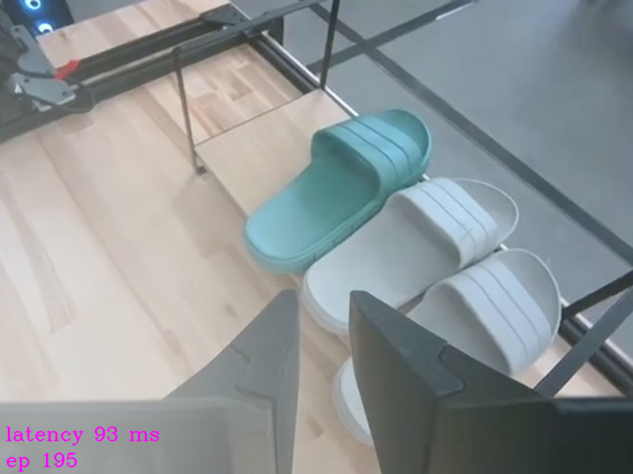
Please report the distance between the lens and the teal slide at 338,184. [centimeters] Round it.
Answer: 47cm
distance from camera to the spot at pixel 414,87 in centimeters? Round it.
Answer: 207cm
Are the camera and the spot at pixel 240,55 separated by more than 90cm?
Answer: no
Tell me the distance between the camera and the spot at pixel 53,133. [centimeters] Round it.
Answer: 56cm
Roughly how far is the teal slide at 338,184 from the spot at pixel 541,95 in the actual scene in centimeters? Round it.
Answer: 206cm
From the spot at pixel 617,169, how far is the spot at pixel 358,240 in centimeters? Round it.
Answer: 197cm
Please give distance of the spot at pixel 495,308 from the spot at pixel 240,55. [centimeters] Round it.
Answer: 54cm
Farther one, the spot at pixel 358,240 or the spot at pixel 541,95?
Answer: the spot at pixel 541,95
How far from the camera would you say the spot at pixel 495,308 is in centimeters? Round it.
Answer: 38cm
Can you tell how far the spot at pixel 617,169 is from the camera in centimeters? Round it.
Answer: 192cm
